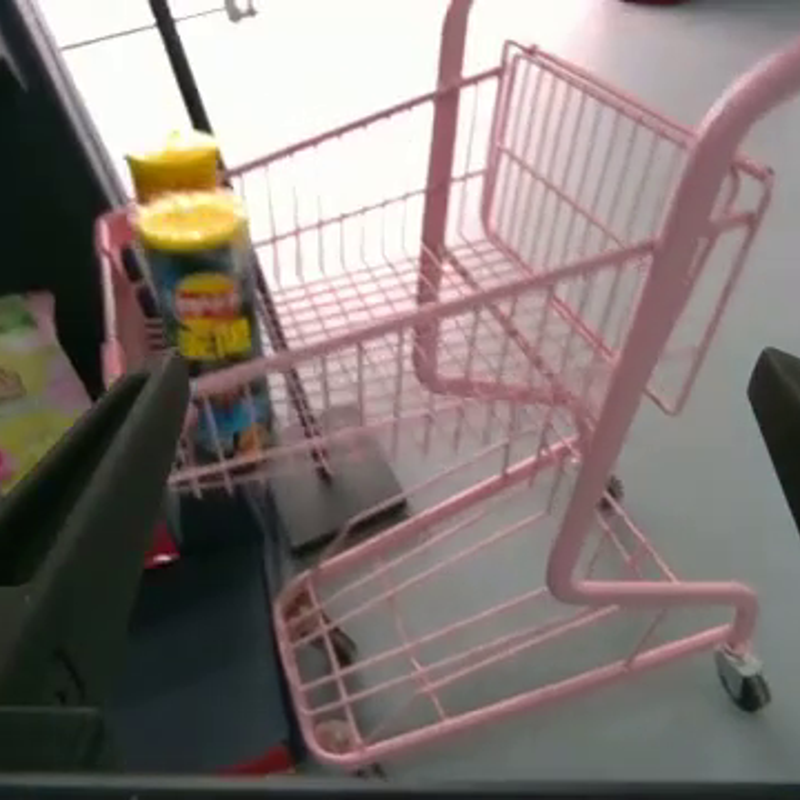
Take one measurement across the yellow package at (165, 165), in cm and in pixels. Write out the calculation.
Real span ≈ 6.7 cm
Edge pixels: (129, 173), (221, 155)
Span in the image = √((221 − 129)² + (173 − 155)²) = 94 px
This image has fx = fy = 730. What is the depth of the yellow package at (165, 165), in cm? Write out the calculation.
Distance = focal length × real span ÷ span in the image = 730 × 6.7 ÷ 94 = 52.0 cm
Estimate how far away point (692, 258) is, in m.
0.486
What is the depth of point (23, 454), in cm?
67.5
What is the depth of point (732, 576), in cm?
112.7
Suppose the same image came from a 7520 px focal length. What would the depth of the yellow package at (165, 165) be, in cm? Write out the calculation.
Distance = focal length × real span ÷ span in the image = 7520 × 6.7 ÷ 94 = 536.0 cm
